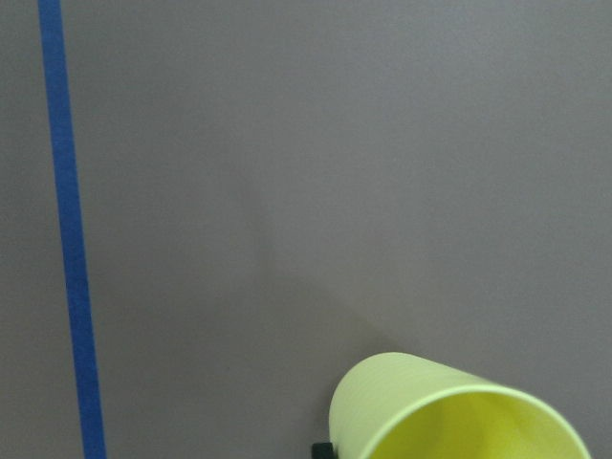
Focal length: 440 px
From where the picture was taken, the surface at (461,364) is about 0.213 m away.
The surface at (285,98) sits 0.208 m from the camera.
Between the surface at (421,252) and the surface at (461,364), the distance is 0.057 m.
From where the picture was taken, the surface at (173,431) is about 0.204 m away.
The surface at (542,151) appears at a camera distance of 0.217 m.
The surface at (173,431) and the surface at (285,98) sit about 0.162 m from each other.
